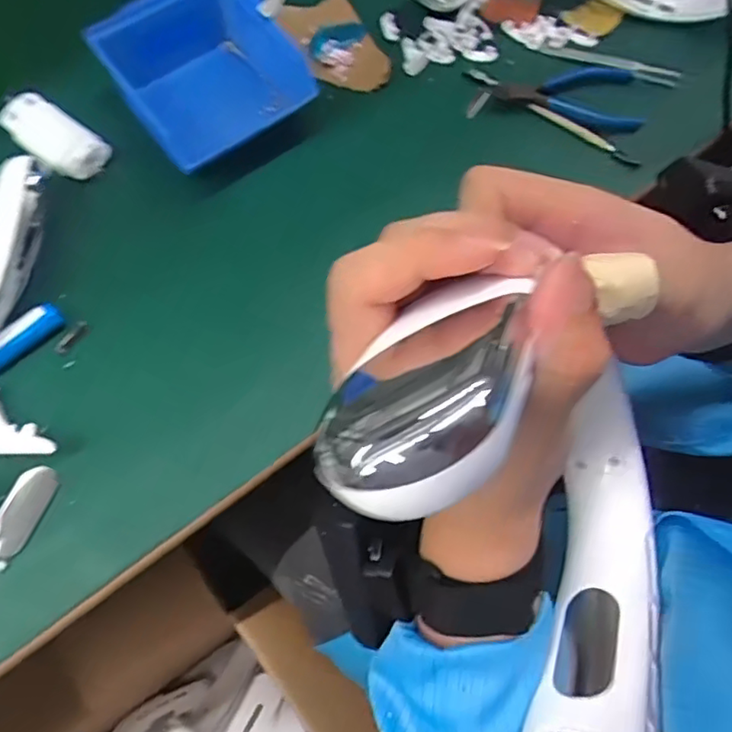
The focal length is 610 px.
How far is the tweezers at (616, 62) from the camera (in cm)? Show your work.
Edges: (540, 47), (679, 80)
Physical size across the line of sight ≈ 11.0 cm
Apparent size = √((679 - 540)² + (80 - 47)²) = 143 px
Distance from the camera = focal length · physical size / apparent size = 610 · 11.0 / 143 = 46.9 cm
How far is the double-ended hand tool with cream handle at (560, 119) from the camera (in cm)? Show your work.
Edges: (468, 104), (639, 162)
Physical size across the line of sight ≈ 13.6 cm
Apparent size = √((639 - 468)² + (162 - 104)²) = 181 px
Distance from the camera = focal length · physical size / apparent size = 610 · 13.6 / 181 = 45.8 cm
